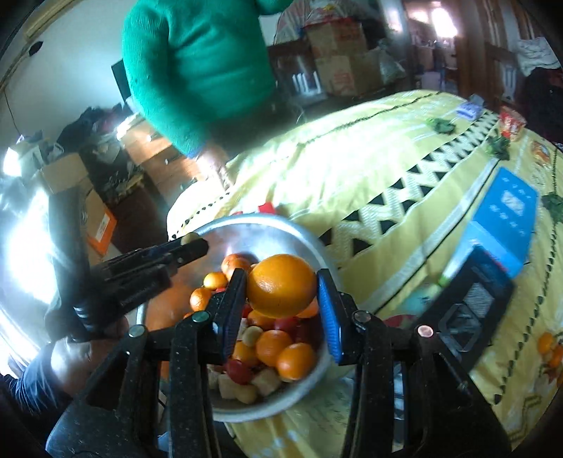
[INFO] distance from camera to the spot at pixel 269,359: 19.2 cm
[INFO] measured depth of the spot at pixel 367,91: 133.5 cm
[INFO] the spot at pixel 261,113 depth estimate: 63.4 cm
